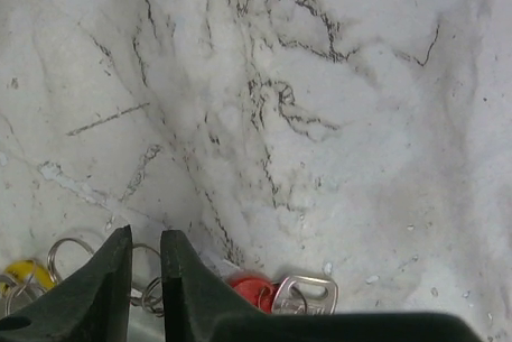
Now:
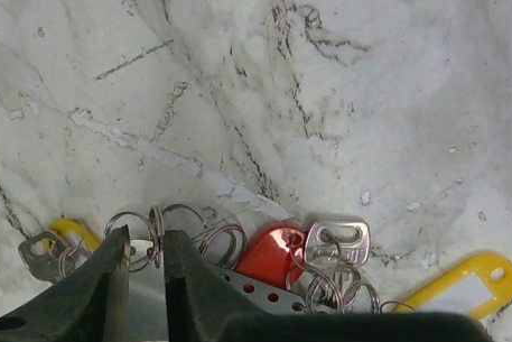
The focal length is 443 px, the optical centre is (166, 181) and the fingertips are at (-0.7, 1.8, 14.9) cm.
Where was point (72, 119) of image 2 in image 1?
[41, 172]
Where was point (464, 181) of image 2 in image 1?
[420, 258]
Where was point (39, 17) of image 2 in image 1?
[14, 68]
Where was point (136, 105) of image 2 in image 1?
[107, 164]
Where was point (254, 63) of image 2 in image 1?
[228, 132]
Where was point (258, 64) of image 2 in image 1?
[231, 133]
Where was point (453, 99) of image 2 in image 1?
[412, 181]
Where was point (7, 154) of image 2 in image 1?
out of view
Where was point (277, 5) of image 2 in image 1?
[253, 78]
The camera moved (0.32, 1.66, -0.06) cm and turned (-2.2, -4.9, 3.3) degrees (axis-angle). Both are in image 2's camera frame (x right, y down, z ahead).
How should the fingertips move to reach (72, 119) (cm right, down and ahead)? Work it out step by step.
In image 1: (41, 172)
Lens distortion: small
With the camera's turn undone = (41, 172) rotated by (2.2, 4.9, -3.3) degrees = (80, 161)
Disparity in y = 161 - 119 = 42 px
Pixels from centre = 161 - 181 = -20 px
Depth = (focal length × move down - pixels from centre × move ahead) / disparity = (443 × 1.66 - (-20) × (-0.06)) / 42 = (735.38 - 1.2) / 42 = 734.18 / 42 = 17.5 cm
Right of the camera = (x - centre x) × depth / focal length = (72 - 166) × 17.5 / 443 = -3.7 cm
Down from the camera = (y - centre y) × depth / focal length = (119 - 181) × 17.5 / 443 = -2.4 cm
From the fingertips = (right, down, depth) - fingertips = (-3.7, -2.4, 17.5) - (-0.7, 1.8, 14.9) = (-3.0, -4.2, 2.6) cm
Between the fingers? no
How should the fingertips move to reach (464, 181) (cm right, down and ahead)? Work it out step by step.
In image 1: (420, 258)
Lens distortion: small
With the camera's turn undone = (420, 258) rotated by (2.2, 4.9, -3.3) degrees = (475, 228)
Disparity in y = 228 - 181 = 47 px
Pixels from centre = 228 - 181 = 47 px
Depth = (focal length × move down - pixels from centre × move ahead) / disparity = (443 × 1.66 - 47 × (-0.06)) / 47 = (735.38 - (-2.82)) / 47 = 738.2 / 47 = 15.7 cm
Right of the camera = (x - centre x) × depth / focal length = (464 - 166) × 15.7 / 443 = 10.6 cm
Down from the camera = (y - centre y) × depth / focal length = (181 - 181) × 15.7 / 443 = 0.0 cm
From the fingertips = (right, down, depth) - fingertips = (10.6, 0.0, 15.7) - (-0.7, 1.8, 14.9) = (11.3, -1.8, 0.8) cm
Between the fingers? no
